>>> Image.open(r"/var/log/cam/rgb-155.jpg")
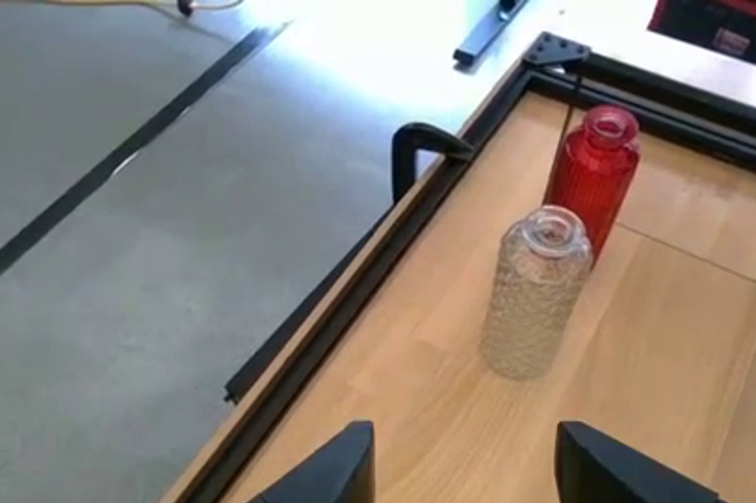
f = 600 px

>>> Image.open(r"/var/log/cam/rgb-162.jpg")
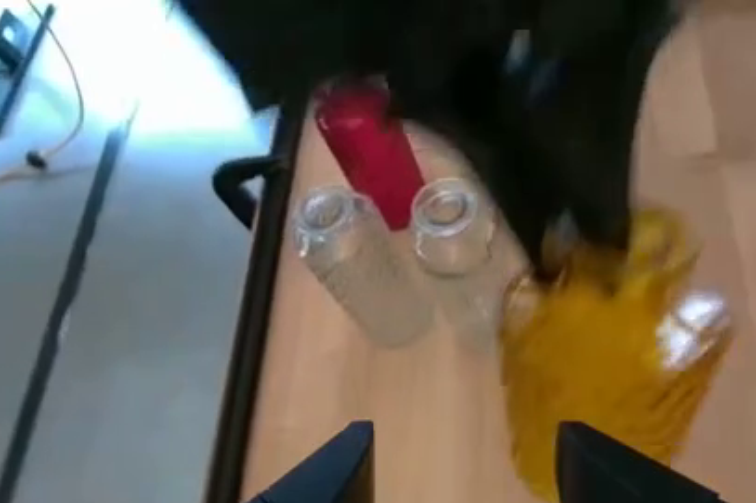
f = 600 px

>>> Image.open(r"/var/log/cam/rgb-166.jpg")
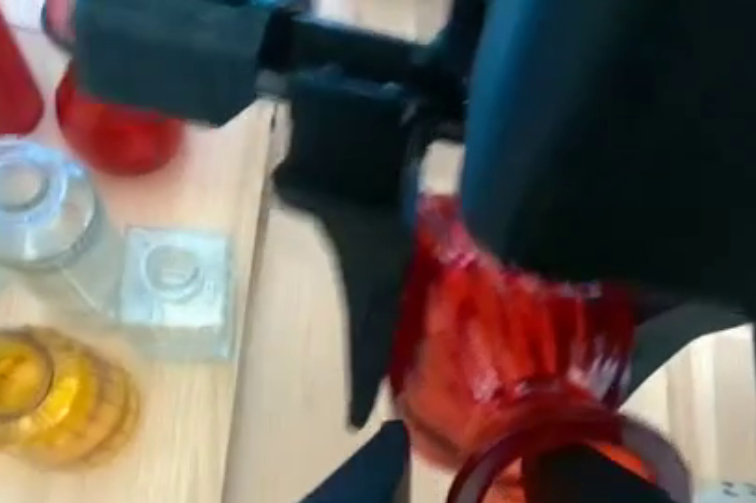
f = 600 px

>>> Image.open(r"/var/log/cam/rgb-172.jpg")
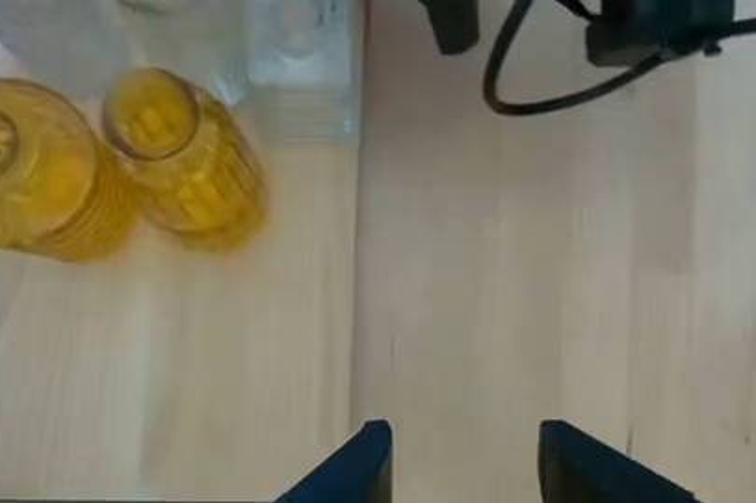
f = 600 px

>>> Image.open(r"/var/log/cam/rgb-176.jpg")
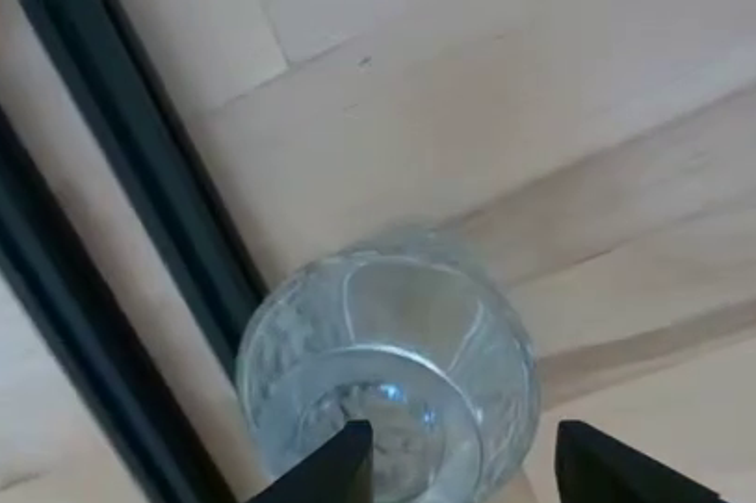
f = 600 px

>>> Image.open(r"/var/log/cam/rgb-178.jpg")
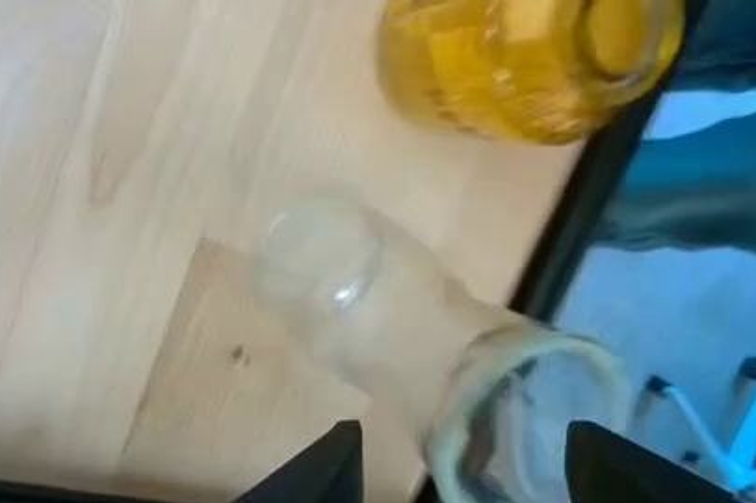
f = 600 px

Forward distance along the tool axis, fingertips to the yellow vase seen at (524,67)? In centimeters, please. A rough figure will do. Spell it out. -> nine centimetres
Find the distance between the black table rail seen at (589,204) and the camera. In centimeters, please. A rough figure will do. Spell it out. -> twenty-nine centimetres
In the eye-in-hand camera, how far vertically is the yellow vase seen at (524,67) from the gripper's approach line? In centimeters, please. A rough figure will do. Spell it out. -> seven centimetres up
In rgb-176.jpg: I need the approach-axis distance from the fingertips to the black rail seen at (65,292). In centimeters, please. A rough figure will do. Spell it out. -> ten centimetres
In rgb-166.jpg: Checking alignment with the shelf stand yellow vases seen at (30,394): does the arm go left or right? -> left
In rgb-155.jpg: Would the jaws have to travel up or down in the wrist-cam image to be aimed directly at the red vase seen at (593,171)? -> up
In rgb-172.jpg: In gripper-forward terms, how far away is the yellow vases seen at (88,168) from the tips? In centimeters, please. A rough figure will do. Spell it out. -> sixteen centimetres
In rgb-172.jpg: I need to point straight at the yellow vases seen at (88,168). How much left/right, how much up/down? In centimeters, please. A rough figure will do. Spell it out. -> fifteen centimetres to the left, four centimetres up
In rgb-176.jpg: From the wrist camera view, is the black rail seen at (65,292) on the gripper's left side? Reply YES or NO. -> YES
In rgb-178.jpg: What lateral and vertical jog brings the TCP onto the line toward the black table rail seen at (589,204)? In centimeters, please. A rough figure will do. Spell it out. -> eight centimetres to the right, two centimetres up
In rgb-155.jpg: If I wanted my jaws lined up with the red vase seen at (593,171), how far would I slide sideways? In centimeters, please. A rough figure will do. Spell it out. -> eleven centimetres to the right
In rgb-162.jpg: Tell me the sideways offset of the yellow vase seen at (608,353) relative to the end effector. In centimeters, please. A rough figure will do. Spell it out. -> five centimetres to the right
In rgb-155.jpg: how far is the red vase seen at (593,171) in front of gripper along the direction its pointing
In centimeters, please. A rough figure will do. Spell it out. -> thirty-one centimetres
